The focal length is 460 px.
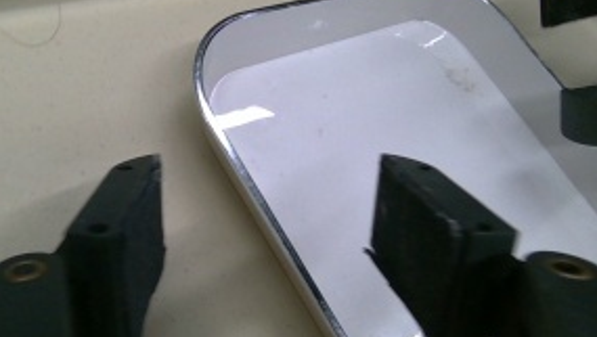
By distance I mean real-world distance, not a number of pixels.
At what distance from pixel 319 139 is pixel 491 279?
0.285ft

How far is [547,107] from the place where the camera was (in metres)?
0.20

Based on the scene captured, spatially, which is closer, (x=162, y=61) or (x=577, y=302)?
(x=577, y=302)

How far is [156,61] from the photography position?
0.14 metres

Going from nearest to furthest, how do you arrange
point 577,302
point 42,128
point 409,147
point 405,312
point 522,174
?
point 577,302 < point 42,128 < point 405,312 < point 409,147 < point 522,174

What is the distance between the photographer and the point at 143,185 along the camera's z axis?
0.08 meters

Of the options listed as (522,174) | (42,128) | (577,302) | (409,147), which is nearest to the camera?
(577,302)

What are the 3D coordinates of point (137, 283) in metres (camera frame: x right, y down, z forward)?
(-0.027, 0.019, 0.073)

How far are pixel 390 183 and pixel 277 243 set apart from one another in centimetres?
2.8

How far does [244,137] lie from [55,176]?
5.7 centimetres

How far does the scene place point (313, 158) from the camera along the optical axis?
0.15 metres

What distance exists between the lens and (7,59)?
4.66 inches

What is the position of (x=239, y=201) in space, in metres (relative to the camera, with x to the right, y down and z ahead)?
(-0.017, 0.010, 0.132)

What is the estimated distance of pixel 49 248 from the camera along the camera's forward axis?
4.02 inches

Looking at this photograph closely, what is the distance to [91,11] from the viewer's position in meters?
0.14

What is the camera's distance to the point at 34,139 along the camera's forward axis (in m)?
0.11

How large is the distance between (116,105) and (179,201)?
3.4 centimetres

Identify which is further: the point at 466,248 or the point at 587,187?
the point at 587,187

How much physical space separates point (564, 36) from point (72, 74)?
10.00 inches

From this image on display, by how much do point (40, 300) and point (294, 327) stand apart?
0.08 metres

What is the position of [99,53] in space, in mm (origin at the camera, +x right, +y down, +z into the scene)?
(-60, -35, 132)

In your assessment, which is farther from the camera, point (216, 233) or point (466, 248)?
point (216, 233)

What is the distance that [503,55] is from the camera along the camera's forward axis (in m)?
0.21
